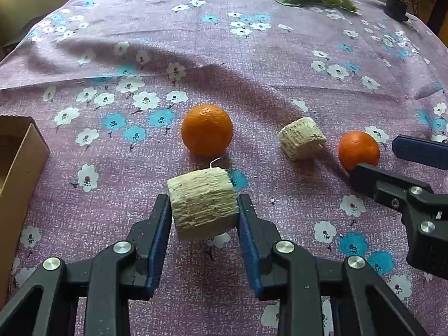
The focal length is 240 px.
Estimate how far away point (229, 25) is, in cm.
29.6
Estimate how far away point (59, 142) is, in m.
0.184
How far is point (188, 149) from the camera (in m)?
0.176
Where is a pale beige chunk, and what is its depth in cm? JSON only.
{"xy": [203, 200], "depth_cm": 10.7}
